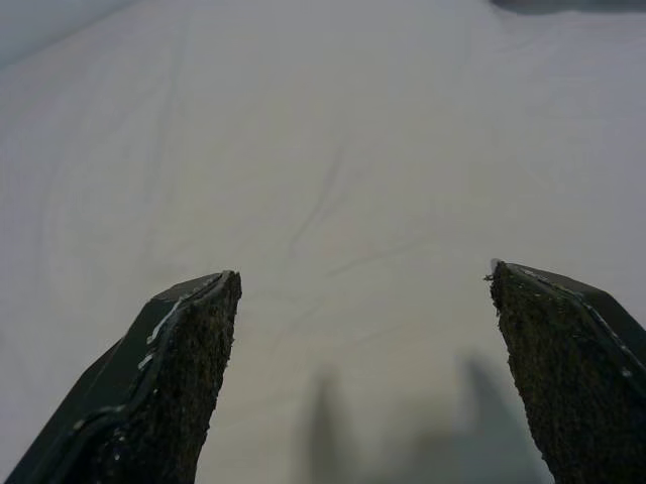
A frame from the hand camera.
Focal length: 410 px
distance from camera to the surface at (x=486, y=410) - 0.160 m
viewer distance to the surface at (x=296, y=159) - 0.291 m
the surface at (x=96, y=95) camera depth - 0.502 m
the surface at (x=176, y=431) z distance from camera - 0.069 m
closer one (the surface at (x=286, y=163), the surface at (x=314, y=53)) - the surface at (x=286, y=163)
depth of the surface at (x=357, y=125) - 0.287 m
